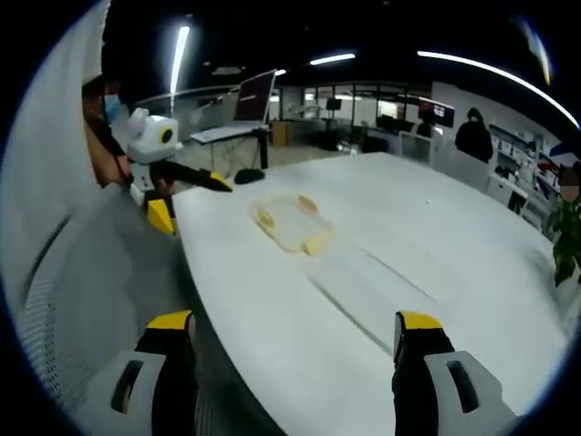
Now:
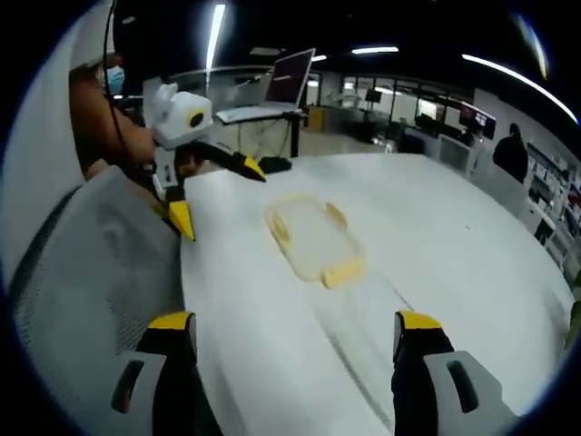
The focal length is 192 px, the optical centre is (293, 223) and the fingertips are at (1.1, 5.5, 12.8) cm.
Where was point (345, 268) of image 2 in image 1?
[321, 240]
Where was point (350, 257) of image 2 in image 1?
[324, 233]
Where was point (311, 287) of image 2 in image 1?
[296, 256]
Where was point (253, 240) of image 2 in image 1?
[243, 230]
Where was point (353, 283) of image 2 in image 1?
[330, 250]
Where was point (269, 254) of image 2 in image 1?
[256, 240]
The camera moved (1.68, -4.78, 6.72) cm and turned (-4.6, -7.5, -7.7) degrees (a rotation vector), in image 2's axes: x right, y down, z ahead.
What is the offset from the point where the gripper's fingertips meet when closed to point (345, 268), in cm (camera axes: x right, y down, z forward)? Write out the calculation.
In image 1: (321, 240)
Lens distortion: small
Corrected for the turn = (321, 240) rotated by (4.6, 7.5, 7.7) degrees = (345, 230)
Parallax in y = 230 - 268 = -38 px
Pixels from centre = 230 - 223 = 7 px
Depth = (focal length * move down - pixels from centre * move ahead) / parallax = (192 * (-4.78) - 7 * 6.72) / (-38) = (-917.76 - 47.04) / (-38) = -964.8 / (-38) = 25.4 cm
Right of the camera: about 7.2 cm
Down from the camera: about 6.3 cm
Offset = (right, down, depth) - fingertips = (7.2, 6.3, 25.4) - (1.1, 5.5, 12.8) = (6.1, 0.8, 12.6) cm
Between the fingers? no
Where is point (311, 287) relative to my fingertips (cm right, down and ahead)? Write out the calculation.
In image 1: (296, 256)
Lens distortion: small
Corrected for the turn = (296, 256) rotated by (4.6, 7.5, 7.7) degrees = (318, 242)
Parallax in y = 242 - 287 = -45 px
Pixels from centre = 242 - 223 = 19 px
Depth = (focal length * move down - pixels from centre * move ahead) / parallax = (192 * (-4.78) - 19 * 6.72) / (-45) = (-917.76 - 127.68) / (-45) = -1045.44 / (-45) = 23.2 cm
Right of the camera: about 2.3 cm
Down from the camera: about 8.1 cm
Offset = (right, down, depth) - fingertips = (2.3, 8.1, 23.2) - (1.1, 5.5, 12.8) = (1.2, 2.6, 10.4) cm
Between the fingers? no
